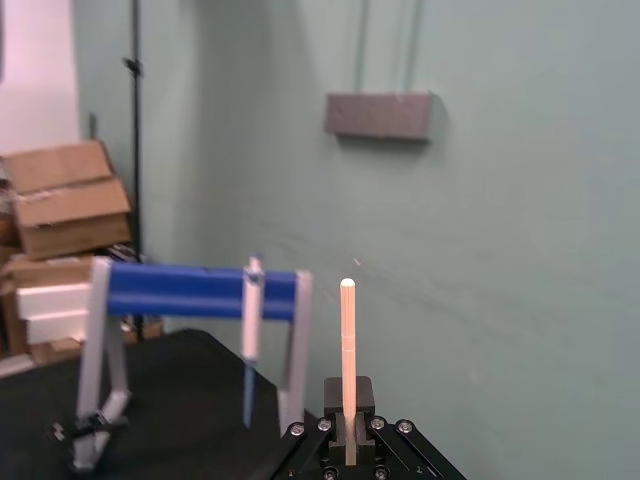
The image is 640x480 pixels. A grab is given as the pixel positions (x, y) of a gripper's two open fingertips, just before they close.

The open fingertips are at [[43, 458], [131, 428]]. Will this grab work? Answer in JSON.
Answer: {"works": true}

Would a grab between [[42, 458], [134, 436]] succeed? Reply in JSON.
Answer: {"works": true}

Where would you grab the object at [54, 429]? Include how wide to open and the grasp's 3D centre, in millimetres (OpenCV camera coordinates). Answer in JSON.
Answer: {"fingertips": [[42, 455], [132, 429]], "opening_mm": 89, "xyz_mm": [-269, 225, 449]}

